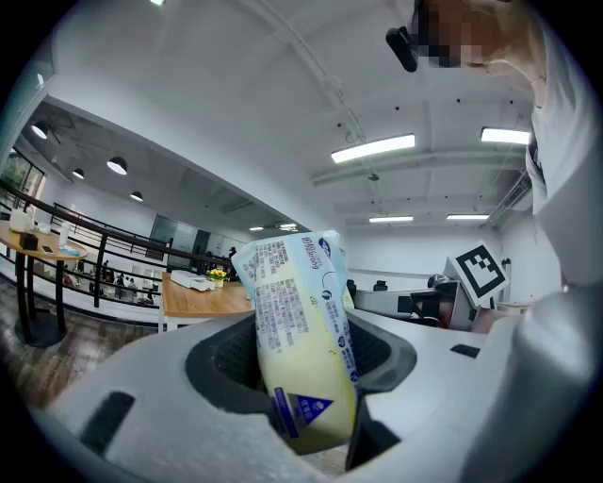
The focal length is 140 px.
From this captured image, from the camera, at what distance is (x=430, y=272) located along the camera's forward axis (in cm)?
370.7

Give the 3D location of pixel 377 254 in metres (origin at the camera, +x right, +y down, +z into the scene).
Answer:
(2.808, 0.481, 4.881)

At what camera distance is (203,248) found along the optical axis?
20.082ft

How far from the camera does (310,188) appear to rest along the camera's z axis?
12.030 ft

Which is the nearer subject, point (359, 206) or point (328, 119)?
point (328, 119)

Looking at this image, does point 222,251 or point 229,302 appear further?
point 222,251

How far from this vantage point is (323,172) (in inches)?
136.14

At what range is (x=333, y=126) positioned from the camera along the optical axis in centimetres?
224.1

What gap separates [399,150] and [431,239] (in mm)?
3451

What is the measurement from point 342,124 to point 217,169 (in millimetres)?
2300

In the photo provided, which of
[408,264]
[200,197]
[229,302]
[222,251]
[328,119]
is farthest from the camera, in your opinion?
[222,251]

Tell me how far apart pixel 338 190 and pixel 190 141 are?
361.8cm

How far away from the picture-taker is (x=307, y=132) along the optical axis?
2.47 m

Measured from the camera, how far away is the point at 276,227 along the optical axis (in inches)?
245.76

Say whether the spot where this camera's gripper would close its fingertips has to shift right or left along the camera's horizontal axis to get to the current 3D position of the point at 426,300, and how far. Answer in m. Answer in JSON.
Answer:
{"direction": "right", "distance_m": 0.136}

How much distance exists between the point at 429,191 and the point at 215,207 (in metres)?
8.26

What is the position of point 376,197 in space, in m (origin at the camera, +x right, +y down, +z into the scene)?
(2.197, -1.272, 3.790)

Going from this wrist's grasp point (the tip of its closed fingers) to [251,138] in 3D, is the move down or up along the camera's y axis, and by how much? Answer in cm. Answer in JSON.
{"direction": "up", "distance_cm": 191.9}

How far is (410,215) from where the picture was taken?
3277 millimetres

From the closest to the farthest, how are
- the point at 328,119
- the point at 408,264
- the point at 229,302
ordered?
1. the point at 229,302
2. the point at 328,119
3. the point at 408,264

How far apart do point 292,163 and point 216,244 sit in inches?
219.38

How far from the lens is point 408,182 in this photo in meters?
2.94

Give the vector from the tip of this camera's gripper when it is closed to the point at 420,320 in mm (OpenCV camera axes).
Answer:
(128, 37, 12)

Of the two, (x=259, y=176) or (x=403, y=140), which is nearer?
(x=403, y=140)

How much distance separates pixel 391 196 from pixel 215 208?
7.34 metres

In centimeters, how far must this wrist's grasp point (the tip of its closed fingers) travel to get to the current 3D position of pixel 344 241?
560.9

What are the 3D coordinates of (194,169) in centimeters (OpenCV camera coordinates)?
(-150.4, -101.7, 161.8)
